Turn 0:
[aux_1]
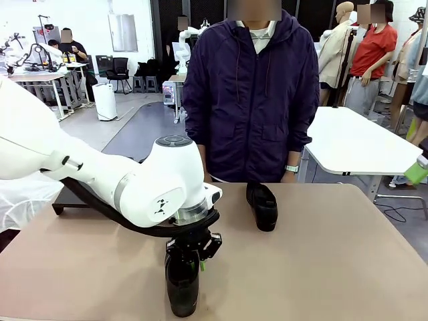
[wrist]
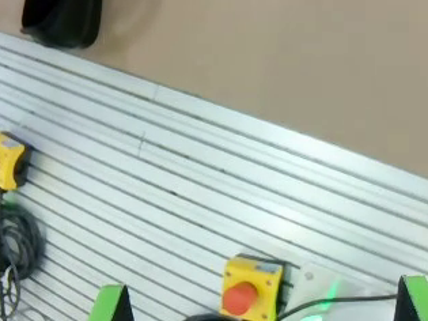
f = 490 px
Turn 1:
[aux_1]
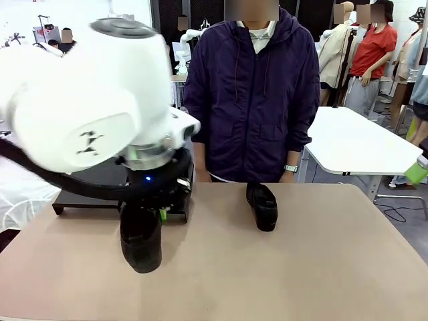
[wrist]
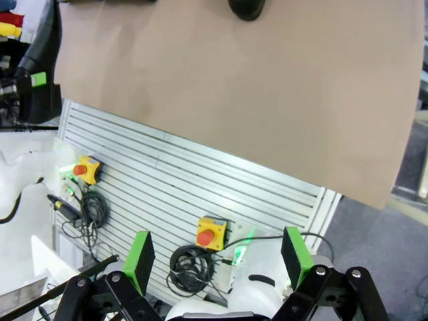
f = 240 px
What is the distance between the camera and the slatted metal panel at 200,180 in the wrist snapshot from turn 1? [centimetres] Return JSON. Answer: {"estimate_cm": 69.6}
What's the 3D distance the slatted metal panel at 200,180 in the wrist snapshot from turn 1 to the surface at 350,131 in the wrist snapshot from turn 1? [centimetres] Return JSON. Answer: {"estimate_cm": 42.2}
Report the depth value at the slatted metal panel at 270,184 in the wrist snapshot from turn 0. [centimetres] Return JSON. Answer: {"estimate_cm": 67.4}
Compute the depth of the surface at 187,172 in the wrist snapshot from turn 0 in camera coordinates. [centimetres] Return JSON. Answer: {"estimate_cm": 72.4}
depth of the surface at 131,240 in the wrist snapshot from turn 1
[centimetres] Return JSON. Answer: {"estimate_cm": 81.0}
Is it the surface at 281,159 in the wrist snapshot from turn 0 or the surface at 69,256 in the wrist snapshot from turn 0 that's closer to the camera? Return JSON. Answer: {"estimate": "surface at 281,159 in the wrist snapshot from turn 0"}
